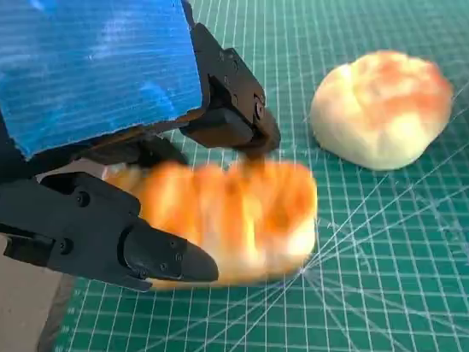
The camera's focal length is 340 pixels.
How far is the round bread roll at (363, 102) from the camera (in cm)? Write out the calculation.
Physical size ≈ 7.5 cm
Endpoints: (318, 88), (442, 129)
Size in the image = √((442 - 318)² + (129 - 88)²) = 131 px
Depth = focal length × physical size / size in the image = 340 × 7.5 / 131 = 19.5 cm
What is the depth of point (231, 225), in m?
0.142
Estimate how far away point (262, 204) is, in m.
0.147
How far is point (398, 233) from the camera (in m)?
0.185
